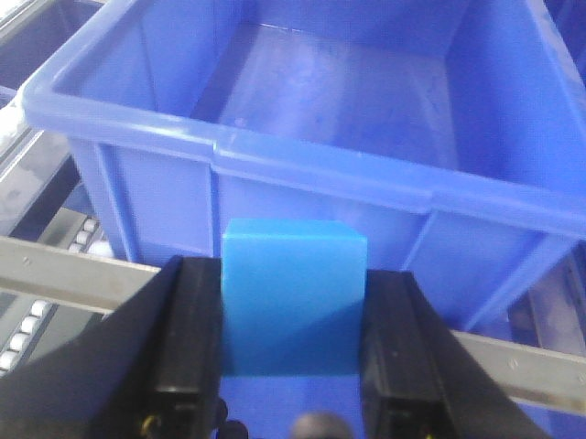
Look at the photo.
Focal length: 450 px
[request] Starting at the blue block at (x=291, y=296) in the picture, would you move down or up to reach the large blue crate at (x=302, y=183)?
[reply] up
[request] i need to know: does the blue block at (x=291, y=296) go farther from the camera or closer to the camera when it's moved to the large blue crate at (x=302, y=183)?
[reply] farther
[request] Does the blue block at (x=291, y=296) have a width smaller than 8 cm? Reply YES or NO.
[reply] YES
